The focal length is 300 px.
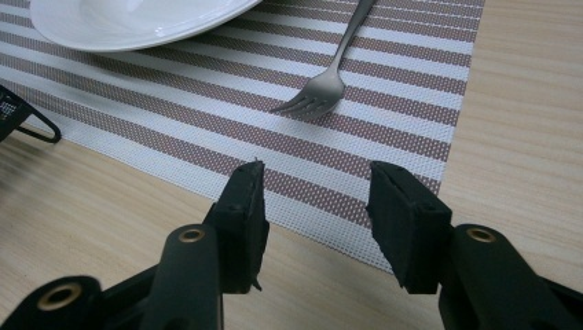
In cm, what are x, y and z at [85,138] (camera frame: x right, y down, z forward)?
(-12.9, -1.7, 18.7)

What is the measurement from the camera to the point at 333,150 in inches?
6.16

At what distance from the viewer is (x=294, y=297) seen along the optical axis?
12.3 cm

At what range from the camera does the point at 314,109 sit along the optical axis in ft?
0.54

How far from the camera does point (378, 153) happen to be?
0.498ft

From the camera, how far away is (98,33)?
0.647ft

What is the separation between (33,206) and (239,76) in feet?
0.46

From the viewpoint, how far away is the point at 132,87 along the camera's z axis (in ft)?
0.68

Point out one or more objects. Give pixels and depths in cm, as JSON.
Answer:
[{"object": "fork", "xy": [337, 76], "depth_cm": 18.0}]

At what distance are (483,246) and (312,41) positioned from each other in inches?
6.91

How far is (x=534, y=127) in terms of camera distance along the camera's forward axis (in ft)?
0.48

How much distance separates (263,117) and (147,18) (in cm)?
14.4

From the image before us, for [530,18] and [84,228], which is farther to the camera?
[530,18]

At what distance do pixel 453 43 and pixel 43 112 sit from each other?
0.907ft

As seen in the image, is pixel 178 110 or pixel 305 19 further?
pixel 305 19

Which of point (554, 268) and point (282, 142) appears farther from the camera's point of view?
point (282, 142)

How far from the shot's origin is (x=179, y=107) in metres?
0.19

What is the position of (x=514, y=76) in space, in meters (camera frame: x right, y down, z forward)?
(0.125, -0.049, 0.165)
